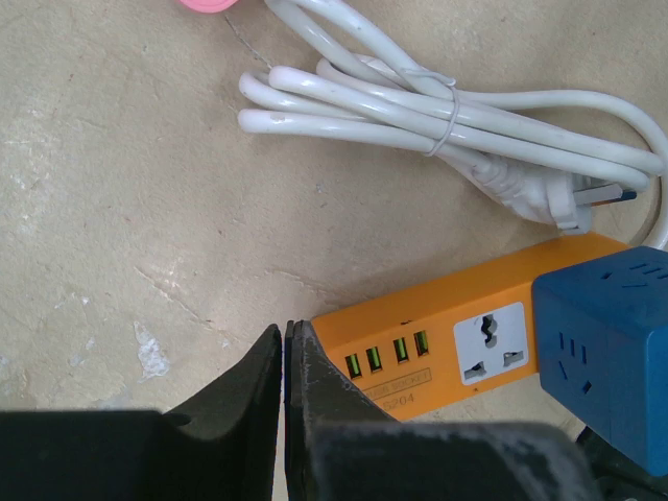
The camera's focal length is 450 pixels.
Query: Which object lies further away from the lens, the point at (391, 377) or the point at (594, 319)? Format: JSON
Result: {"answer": "point at (391, 377)"}
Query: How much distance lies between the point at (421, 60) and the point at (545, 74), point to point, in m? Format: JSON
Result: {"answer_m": 0.06}
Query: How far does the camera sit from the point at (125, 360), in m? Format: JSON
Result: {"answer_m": 0.20}
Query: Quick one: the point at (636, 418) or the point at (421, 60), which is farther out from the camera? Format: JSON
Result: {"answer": "point at (421, 60)"}
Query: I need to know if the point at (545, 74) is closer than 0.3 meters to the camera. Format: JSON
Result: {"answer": true}
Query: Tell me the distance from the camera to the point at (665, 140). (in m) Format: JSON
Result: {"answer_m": 0.22}
